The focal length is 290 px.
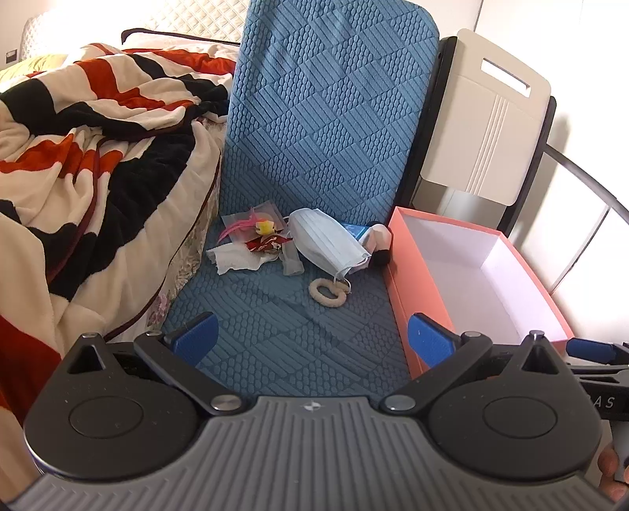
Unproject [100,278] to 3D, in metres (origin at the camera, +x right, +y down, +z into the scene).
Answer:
(-0.206, 0.030, 0.229)

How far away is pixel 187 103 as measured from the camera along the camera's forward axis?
0.533 metres

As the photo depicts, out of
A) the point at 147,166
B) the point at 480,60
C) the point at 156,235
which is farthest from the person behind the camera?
the point at 480,60

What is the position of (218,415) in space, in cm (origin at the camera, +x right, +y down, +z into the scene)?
(-2.1, 3.7, 5.5)

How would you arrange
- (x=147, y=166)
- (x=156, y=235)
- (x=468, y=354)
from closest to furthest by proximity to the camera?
(x=468, y=354), (x=156, y=235), (x=147, y=166)

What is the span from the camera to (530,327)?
0.472 metres

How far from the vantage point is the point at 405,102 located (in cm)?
47.9

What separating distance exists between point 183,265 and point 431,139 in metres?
0.506

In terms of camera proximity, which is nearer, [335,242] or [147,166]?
[147,166]

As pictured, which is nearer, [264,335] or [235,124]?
[264,335]

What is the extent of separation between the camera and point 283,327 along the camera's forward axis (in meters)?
0.423

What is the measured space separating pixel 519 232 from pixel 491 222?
0.527ft

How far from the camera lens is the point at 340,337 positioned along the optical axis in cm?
42.7

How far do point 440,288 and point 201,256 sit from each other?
474mm

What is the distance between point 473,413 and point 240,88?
21.58 inches

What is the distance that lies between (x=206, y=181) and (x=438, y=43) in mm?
498

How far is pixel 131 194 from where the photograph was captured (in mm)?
327

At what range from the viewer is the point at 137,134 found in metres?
0.415

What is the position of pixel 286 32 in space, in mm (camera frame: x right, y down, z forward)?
(-48, -378, 416)

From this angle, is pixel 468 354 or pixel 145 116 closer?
pixel 468 354

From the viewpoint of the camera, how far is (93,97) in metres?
0.417

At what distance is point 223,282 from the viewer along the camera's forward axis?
0.468 metres

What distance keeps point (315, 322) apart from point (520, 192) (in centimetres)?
58.8
